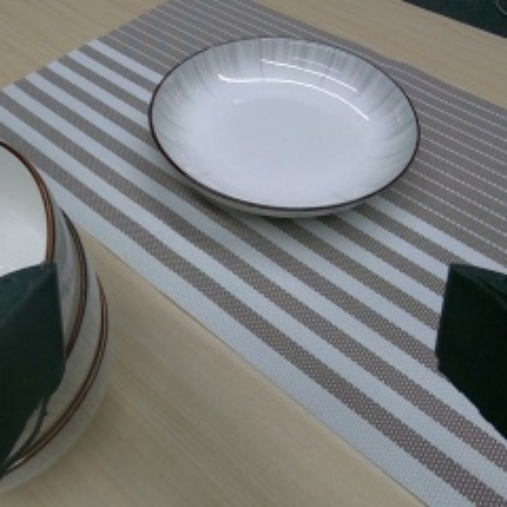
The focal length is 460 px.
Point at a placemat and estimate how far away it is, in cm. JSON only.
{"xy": [311, 290], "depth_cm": 26.9}
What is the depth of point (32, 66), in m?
0.397
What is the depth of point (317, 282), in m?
0.272
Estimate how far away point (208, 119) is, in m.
0.345
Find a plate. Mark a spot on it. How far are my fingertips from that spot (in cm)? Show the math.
Where the fingertips would meet: at (246, 280), depth ≈ 11.2 cm
Plate: at (284, 123), depth ≈ 34.3 cm
Forward = object depth - fingertip depth = 34.3 - 11.2 = 23.1 cm
Right of the fingertips ≈ 4.6 cm
Down from the fingertips ≈ -10.3 cm
Total distance = √(forward² + right² + down²) = √(23.1² + 4.6² + (-10.3)²) = 25.7 cm
